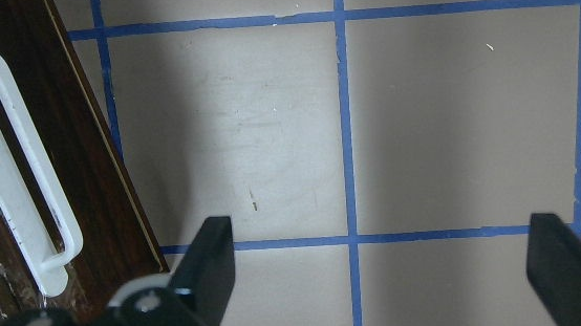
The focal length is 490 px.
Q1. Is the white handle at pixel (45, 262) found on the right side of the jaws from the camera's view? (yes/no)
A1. no

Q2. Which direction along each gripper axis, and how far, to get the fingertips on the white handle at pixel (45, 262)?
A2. 23.0 cm to the left, then 11.0 cm down, then 16.8 cm forward

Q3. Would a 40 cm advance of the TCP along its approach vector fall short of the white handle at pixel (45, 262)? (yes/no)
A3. no

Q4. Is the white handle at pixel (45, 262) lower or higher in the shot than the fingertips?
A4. lower

